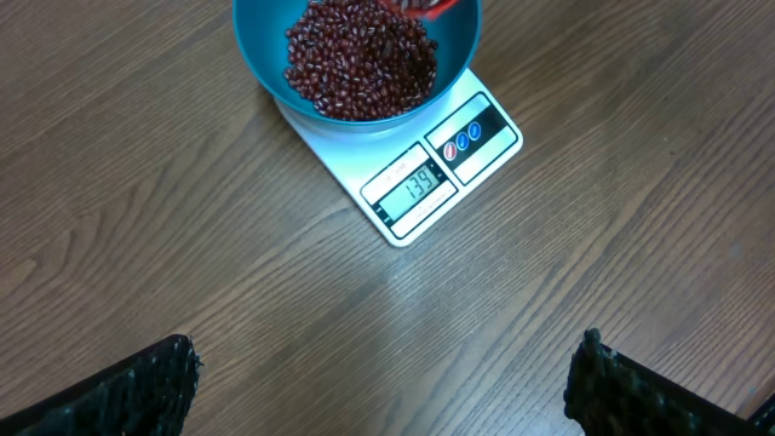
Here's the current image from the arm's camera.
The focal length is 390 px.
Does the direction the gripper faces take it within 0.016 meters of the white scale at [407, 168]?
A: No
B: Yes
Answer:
A
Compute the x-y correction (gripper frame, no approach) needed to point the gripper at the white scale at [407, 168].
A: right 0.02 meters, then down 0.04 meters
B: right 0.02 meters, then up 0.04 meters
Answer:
A
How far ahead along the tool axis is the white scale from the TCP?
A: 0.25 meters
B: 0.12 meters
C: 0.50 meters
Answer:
A
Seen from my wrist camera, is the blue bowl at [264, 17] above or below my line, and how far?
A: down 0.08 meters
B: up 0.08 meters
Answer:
B
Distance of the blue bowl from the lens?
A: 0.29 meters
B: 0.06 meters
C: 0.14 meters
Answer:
A
